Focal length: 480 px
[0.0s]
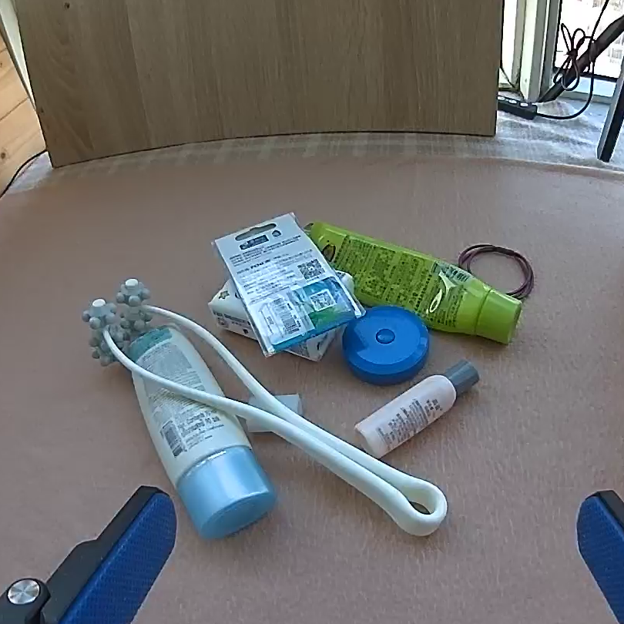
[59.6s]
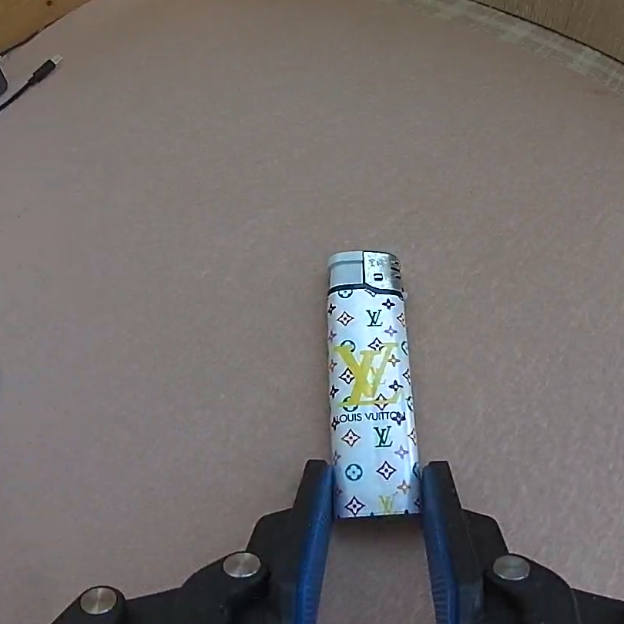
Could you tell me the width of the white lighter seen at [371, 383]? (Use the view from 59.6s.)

0.022m

